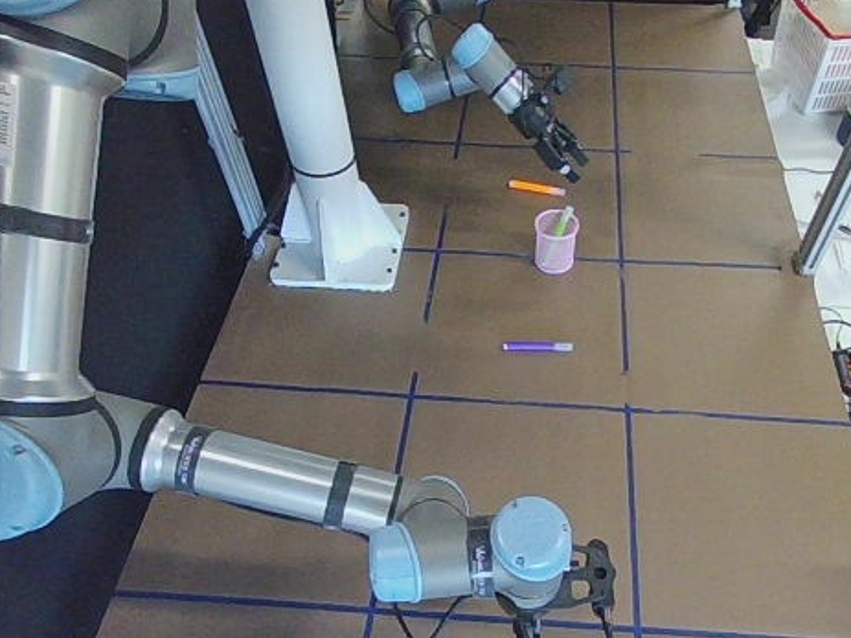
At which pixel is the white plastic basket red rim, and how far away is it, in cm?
(831, 48), 180.2 cm
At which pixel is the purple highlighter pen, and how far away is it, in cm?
(508, 346), 131.9 cm
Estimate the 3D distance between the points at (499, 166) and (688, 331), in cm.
65.7
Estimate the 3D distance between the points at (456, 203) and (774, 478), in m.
0.925
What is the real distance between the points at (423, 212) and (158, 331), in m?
0.626
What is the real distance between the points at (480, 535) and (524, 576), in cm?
5.6
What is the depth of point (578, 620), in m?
1.012
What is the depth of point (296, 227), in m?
1.456
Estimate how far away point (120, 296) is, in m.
1.142
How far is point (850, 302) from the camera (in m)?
1.543
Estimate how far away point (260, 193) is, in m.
1.399
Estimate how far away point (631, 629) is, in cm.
100.4
